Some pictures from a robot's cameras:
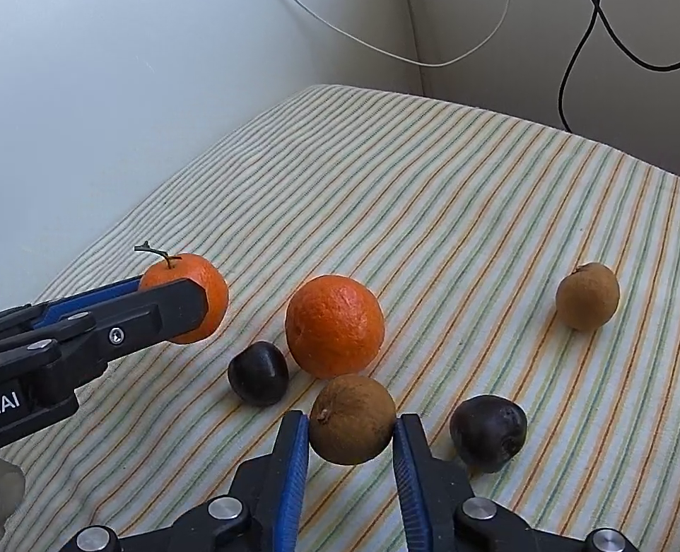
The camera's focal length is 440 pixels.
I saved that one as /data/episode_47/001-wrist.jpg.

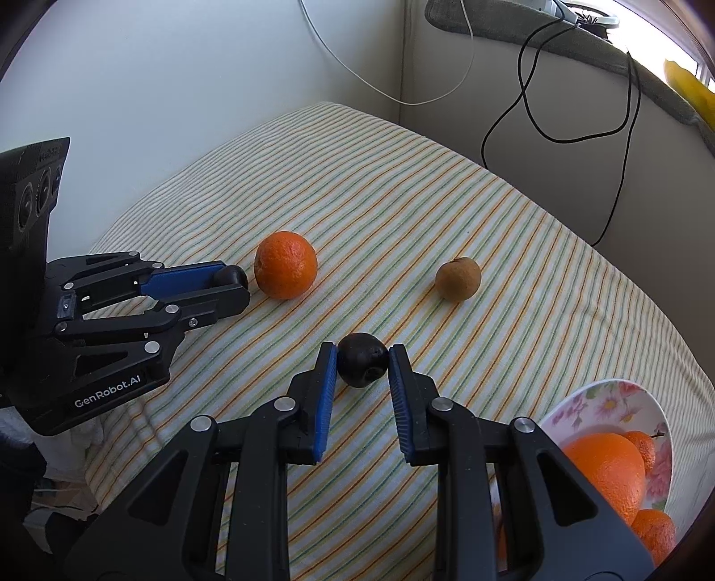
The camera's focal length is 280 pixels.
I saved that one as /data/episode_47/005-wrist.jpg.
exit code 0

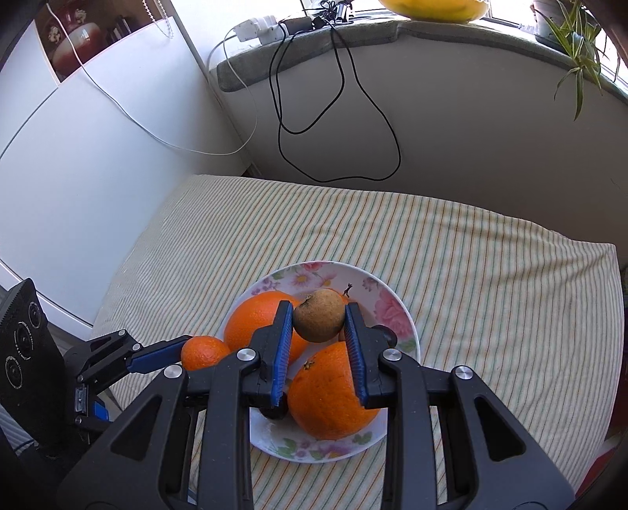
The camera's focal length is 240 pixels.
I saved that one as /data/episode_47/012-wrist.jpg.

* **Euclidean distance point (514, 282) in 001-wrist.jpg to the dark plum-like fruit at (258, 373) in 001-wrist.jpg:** 11 centimetres
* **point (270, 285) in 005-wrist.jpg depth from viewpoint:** 15 centimetres
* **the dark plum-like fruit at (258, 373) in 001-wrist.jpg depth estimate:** 16 centimetres
